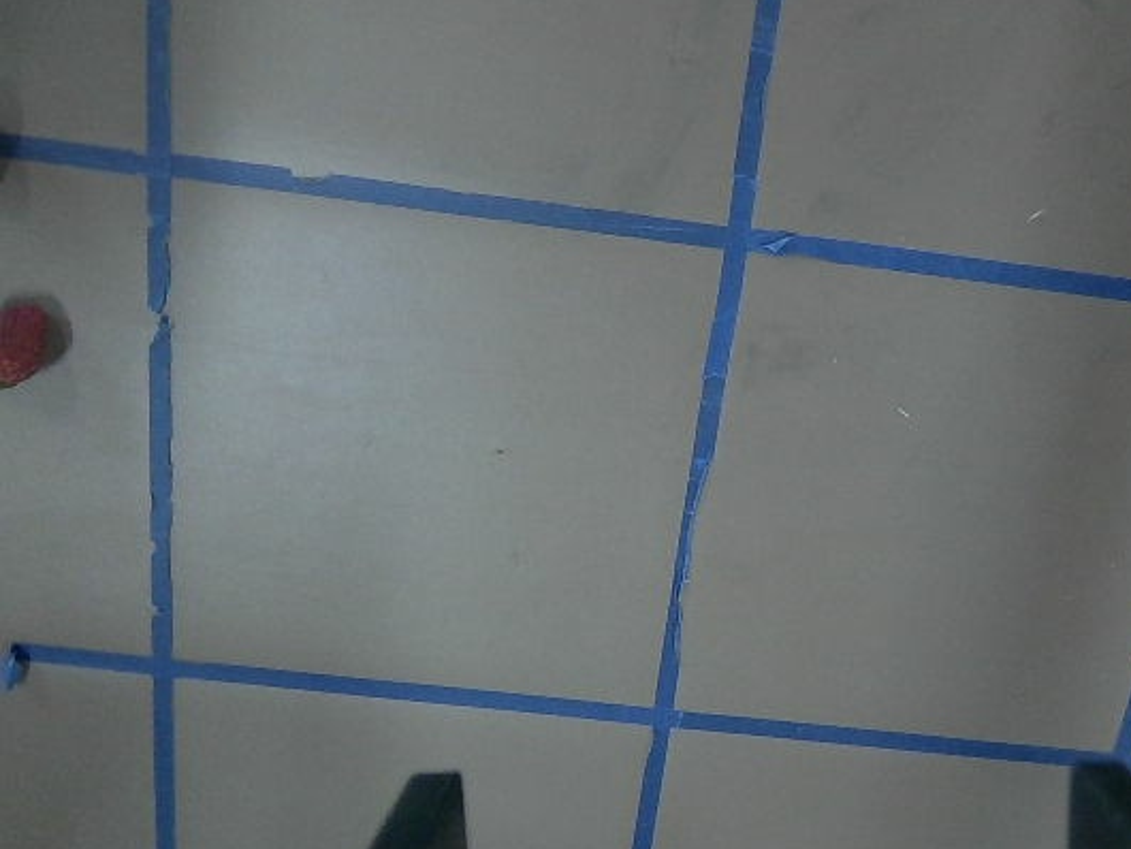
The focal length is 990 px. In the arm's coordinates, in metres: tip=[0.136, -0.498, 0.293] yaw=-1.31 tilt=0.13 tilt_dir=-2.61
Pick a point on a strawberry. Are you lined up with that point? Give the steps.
Strawberry: pixel (22, 323)
Spot straight below the gripper: (695, 416)
Gap right in the image: about -0.280 m
Gap up in the image: about 0.051 m
Image right, in the arm's axes = (cos(yaw), sin(yaw)) = (cos(-1.31), sin(-1.31)) = (0.258, -0.966)
Image up, in the arm's axes = (-sin(yaw), cos(yaw)) = (0.966, 0.258)
Move = gap right * image right + gap up * image up = -0.280 * (0.258, -0.966) + 0.051 * (0.966, 0.258) = (-0.023, 0.284) m
Target = tip + move = (0.136, -0.498) + (-0.023, 0.284) = (0.113, -0.214) m
Length of the move = sqrt((-0.023)^2 + 0.284^2) = 0.285 m
Lined up (within 0.02 m)? 0.285 >= 0.02, so no
